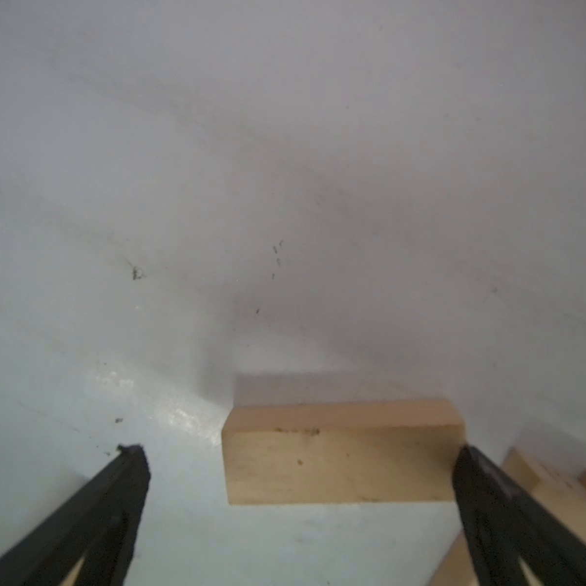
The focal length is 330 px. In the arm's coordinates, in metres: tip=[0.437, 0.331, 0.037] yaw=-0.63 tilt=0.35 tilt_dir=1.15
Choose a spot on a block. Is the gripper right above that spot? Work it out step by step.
Block: pixel (327, 452)
Spot straight below the gripper: (298, 445)
Offset right in the picture ≈ 0.010 m
Offset up in the picture ≈ -0.003 m
Picture right, in the arm's axes = (cos(yaw), sin(yaw)) = (cos(-0.63), sin(-0.63)) = (0.808, -0.589)
Picture up, in the arm's axes = (-sin(yaw), cos(yaw)) = (0.589, 0.808)
Move = offset right × picture right + offset up × picture up = 0.010 × (0.808, -0.589) + (-0.003) × (0.589, 0.808) = (0.006, -0.008) m
Goal = tip + move = (0.437, 0.331) + (0.006, -0.008) = (0.443, 0.323) m
Distance to move = √(0.006² + (-0.008)²) = 0.010 m
Lined up (within 0.02 m)? 0.010 < 0.02, so yes
